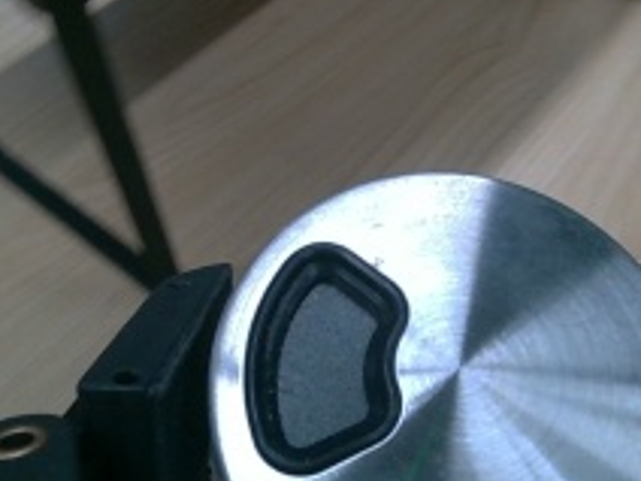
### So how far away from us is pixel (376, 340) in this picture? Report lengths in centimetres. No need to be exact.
8cm

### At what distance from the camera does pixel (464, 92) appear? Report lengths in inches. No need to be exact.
18in

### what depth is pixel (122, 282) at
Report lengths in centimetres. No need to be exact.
36cm

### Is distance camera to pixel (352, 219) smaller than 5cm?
no

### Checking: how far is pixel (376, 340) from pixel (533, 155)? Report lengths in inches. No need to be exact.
15in

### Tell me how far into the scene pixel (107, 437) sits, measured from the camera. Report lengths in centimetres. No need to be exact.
7cm

